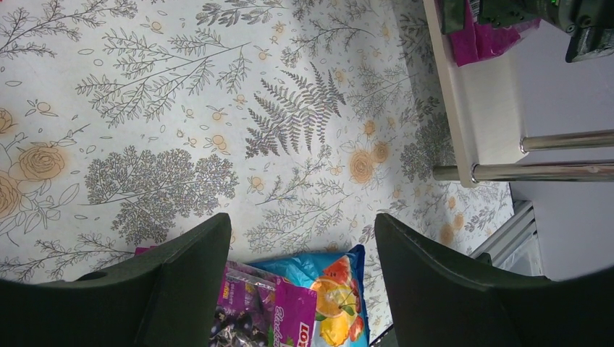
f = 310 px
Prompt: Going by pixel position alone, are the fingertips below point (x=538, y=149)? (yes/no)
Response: Yes.

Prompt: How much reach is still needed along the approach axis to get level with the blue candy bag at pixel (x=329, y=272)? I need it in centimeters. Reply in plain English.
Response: Depth-wise, along the approach, the blue candy bag at pixel (x=329, y=272) lies in front of the fingers by 6.3 centimeters.

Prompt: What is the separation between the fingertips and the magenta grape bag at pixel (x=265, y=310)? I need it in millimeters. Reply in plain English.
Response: Distance from the claw tips to the magenta grape bag at pixel (x=265, y=310) is estimated at 152 millimeters.

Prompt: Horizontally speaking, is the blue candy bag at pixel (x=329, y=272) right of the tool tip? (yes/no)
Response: yes

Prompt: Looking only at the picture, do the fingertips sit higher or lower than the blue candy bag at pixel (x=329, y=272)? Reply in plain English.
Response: In the picture, the fingertips appear higher than the blue candy bag at pixel (x=329, y=272).

